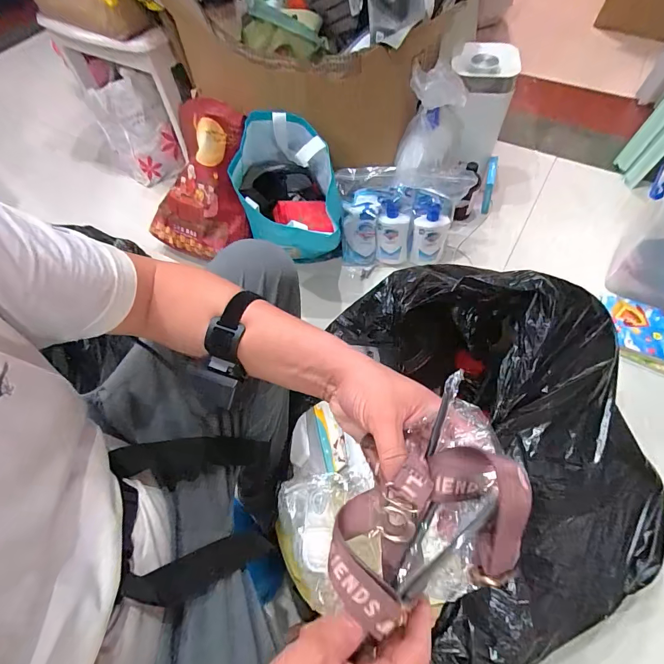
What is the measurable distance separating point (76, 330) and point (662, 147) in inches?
63.34

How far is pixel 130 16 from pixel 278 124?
606mm

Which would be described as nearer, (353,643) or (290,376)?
(353,643)

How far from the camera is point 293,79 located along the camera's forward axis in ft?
2.680

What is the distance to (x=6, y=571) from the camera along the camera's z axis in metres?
0.213

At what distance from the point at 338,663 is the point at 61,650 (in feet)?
0.595

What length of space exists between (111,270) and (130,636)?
11.89 inches

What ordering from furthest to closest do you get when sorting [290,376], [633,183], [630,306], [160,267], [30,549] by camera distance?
1. [633,183]
2. [630,306]
3. [160,267]
4. [290,376]
5. [30,549]

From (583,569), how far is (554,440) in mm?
186

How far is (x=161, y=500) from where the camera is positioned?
362 mm

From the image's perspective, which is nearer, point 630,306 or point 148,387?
point 148,387

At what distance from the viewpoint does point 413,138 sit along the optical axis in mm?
935

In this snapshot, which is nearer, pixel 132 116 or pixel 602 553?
pixel 602 553

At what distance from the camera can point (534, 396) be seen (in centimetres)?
61.0

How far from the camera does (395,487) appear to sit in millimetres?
257

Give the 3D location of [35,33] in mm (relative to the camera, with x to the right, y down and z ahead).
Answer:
(-1115, -1124, 1390)

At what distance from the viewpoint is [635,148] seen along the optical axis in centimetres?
123.1

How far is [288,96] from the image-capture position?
2.950 feet

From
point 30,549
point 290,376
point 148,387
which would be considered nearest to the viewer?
point 30,549

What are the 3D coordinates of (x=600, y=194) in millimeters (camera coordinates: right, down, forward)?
(855, -440, 1178)

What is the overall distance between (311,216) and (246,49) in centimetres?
37.1

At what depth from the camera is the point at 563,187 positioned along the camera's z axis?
122.9cm

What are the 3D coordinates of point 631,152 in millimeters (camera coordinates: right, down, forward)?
(1012, -605, 1247)
